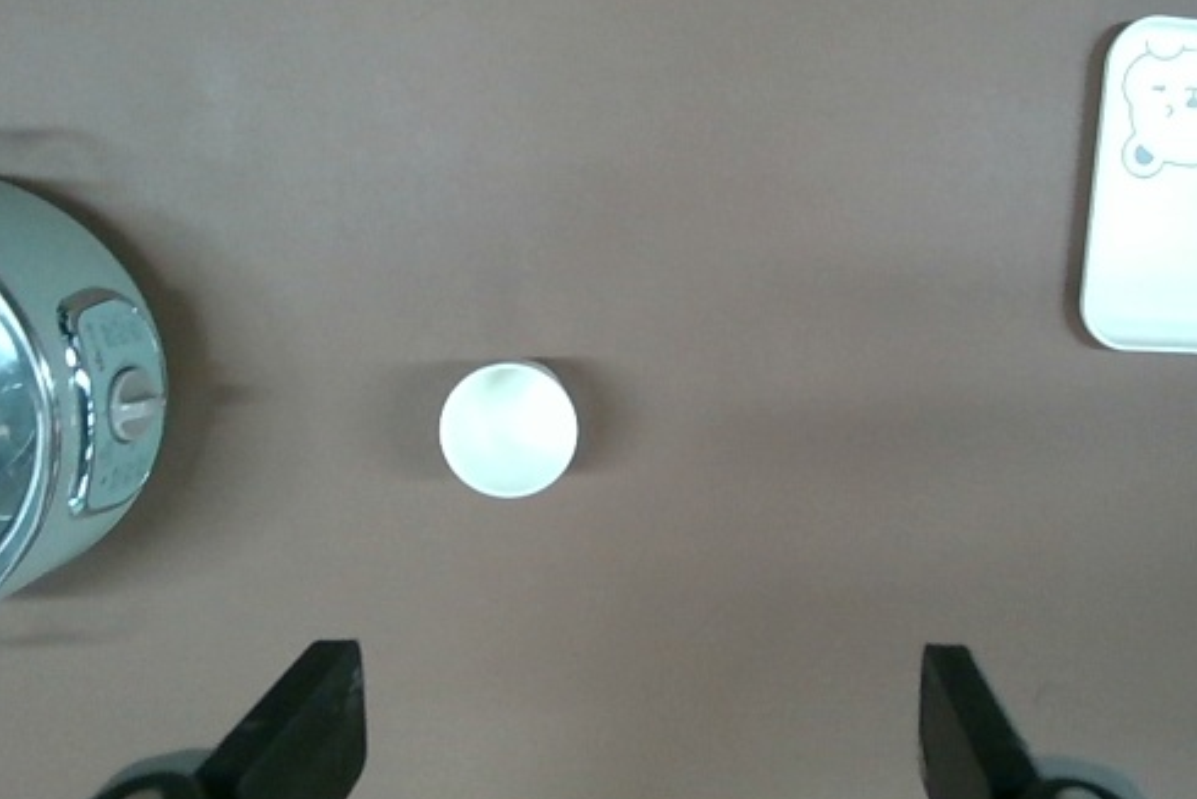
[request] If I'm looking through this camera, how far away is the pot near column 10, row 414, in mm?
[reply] 518 mm from the camera.
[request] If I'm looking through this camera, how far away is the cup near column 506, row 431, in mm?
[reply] 539 mm from the camera.
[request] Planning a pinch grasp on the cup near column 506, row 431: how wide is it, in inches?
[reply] My estimate is 3.1 in.
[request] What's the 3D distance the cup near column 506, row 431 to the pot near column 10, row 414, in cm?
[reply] Approximately 27.1 cm.
